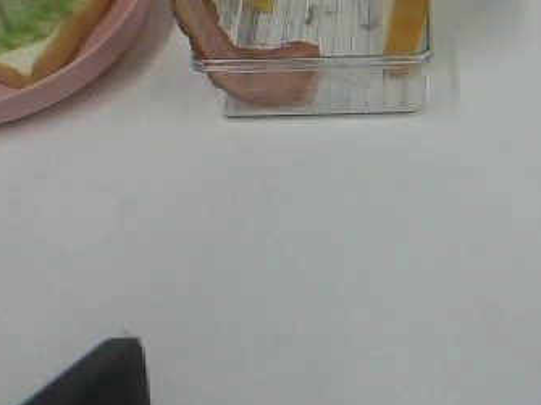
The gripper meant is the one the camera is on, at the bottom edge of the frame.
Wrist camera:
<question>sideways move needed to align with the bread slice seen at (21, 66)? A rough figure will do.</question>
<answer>The lateral move that lines the hand up with the bread slice seen at (21, 66) is 21 cm left.</answer>
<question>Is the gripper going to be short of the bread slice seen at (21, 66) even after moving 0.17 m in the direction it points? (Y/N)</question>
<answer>Y</answer>
